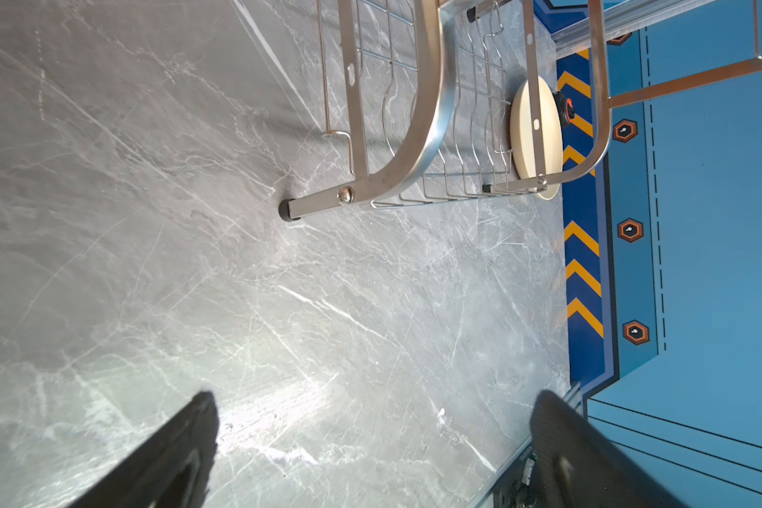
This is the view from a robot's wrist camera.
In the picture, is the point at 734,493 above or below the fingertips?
below
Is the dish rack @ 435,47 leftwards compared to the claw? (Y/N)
N
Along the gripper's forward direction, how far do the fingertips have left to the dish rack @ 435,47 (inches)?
~3.4 in
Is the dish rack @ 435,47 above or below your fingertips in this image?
above
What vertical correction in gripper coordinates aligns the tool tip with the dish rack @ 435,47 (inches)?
up by 3.5 in
